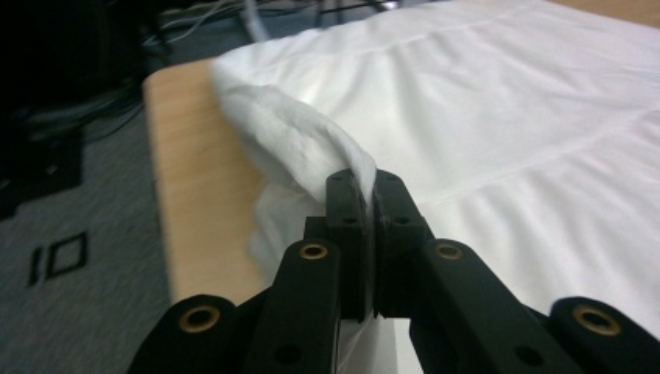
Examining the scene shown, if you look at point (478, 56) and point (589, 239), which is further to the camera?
point (478, 56)

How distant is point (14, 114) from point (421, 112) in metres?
1.42

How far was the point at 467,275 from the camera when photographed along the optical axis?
0.217 feet

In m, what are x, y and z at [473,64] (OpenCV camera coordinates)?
(0.178, -0.152, 0.417)

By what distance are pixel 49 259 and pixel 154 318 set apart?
43.0 cm

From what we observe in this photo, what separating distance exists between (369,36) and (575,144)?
273mm

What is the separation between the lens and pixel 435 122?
34.1 cm

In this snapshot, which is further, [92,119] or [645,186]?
[92,119]

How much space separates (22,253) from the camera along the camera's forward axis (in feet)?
3.41

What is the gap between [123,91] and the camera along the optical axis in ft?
4.56

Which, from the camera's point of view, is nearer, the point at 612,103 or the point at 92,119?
the point at 612,103

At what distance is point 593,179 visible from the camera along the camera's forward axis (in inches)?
11.93

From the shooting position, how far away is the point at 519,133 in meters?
0.34

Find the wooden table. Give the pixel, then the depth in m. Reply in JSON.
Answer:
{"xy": [187, 178], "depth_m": 0.326}

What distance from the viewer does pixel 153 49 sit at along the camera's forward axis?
1.73m

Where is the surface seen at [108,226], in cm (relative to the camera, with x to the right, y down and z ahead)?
(-71.9, 12.7, 108.6)

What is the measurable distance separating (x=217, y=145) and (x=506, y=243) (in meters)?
0.29

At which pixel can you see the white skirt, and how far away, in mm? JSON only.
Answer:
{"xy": [505, 102], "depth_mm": 371}

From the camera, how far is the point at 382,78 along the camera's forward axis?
0.39 m
